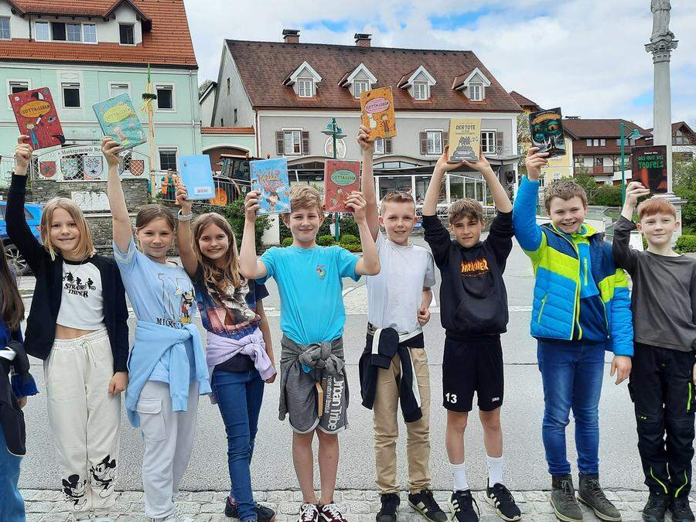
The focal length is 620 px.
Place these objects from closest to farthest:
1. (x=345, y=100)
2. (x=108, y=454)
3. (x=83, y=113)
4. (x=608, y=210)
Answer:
1. (x=108, y=454)
2. (x=608, y=210)
3. (x=83, y=113)
4. (x=345, y=100)

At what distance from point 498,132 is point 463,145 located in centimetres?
3815

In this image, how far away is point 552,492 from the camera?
3.78 metres

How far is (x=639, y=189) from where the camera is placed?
3.91 metres

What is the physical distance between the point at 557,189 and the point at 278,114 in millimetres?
32886

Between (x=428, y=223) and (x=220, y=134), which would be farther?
(x=220, y=134)

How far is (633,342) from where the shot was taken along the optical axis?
149 inches

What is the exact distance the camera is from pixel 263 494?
13.0 ft

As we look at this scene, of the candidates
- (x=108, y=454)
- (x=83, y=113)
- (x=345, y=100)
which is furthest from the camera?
(x=345, y=100)

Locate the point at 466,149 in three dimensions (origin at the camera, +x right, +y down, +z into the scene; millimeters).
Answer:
(736, -692, 3854)

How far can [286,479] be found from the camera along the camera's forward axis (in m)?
4.21

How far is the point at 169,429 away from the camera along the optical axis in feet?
11.2

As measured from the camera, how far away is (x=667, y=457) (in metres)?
3.73

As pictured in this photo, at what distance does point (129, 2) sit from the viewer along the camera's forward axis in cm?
3209

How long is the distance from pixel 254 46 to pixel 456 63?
13.8m

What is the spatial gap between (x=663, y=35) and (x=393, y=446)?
52.7ft

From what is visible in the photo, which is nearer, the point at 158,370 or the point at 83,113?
the point at 158,370

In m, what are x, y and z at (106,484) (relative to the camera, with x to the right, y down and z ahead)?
(-1.33, 1.23, 3.35)

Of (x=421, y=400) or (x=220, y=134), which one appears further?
(x=220, y=134)

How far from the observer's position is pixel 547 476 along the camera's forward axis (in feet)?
13.8

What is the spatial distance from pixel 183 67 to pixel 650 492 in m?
33.0

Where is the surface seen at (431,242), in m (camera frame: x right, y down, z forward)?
(0.52, -0.12, 3.90)

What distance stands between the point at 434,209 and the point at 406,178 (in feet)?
110
